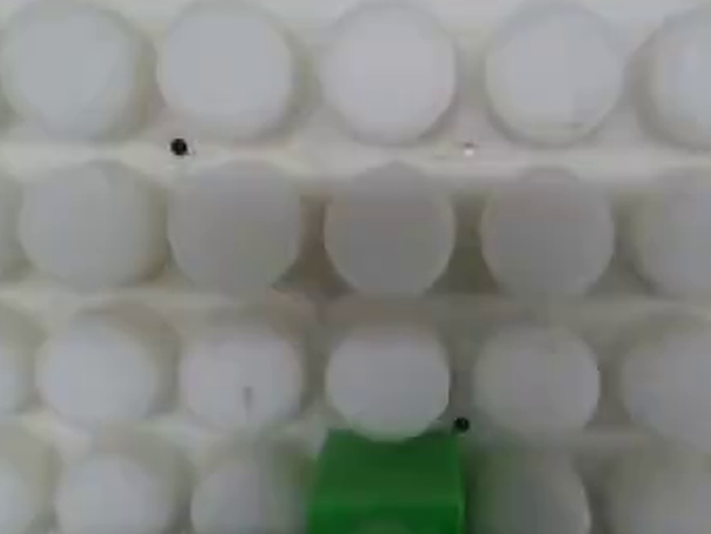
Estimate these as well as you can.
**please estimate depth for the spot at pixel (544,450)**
173 mm.

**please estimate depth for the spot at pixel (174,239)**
169 mm.

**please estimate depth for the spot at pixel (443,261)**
161 mm.

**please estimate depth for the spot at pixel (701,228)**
154 mm.

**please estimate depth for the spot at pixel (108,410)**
179 mm.

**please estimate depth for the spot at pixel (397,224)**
161 mm.

